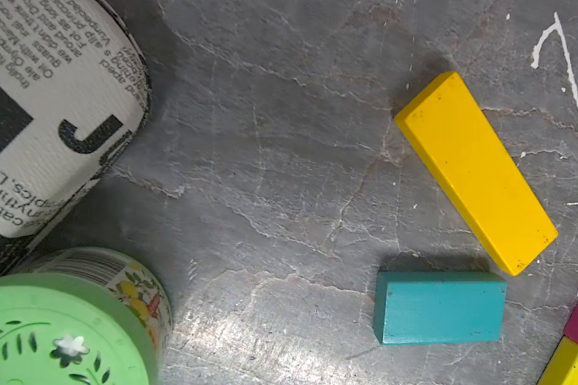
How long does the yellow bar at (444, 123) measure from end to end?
9.2 centimeters.

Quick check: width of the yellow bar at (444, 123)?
3.3 centimeters.

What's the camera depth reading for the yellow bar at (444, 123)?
17.5 centimeters.

